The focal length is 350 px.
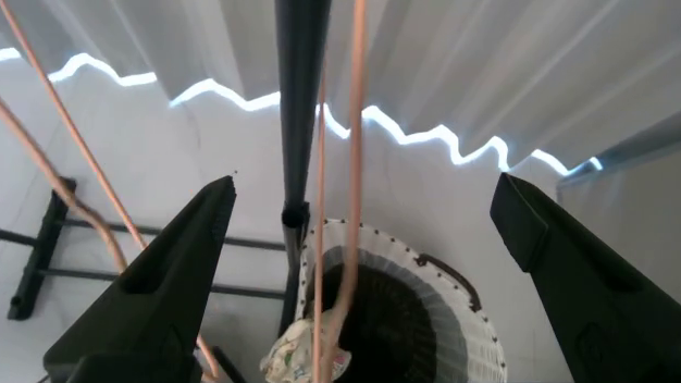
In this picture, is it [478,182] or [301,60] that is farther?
[478,182]

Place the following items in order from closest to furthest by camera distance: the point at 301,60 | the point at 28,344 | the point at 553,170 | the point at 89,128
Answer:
the point at 301,60 → the point at 28,344 → the point at 89,128 → the point at 553,170

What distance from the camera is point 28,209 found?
101.6 cm

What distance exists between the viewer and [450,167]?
1255mm

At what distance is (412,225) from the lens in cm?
118.3

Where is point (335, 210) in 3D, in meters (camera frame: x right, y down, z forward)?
(-0.015, 0.061, 1.145)

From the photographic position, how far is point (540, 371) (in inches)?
43.01

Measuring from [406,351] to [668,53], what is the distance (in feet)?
3.153

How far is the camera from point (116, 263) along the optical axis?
3.307 ft

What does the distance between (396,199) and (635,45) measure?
0.724 meters

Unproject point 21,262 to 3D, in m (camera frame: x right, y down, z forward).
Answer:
(-0.901, 0.201, 0.972)

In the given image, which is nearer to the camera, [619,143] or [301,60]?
[301,60]

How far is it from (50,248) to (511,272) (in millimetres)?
1416

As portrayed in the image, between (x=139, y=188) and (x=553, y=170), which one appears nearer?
(x=139, y=188)

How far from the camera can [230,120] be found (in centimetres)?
118.3

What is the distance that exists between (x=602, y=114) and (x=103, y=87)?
5.121 ft

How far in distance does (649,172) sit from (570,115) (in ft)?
0.936

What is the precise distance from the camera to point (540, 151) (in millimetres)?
1270

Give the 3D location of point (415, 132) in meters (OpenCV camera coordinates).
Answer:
(0.264, -0.210, 1.244)

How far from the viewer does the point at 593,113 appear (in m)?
1.018

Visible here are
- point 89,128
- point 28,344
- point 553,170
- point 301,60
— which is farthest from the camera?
point 553,170

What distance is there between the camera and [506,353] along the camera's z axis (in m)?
1.092
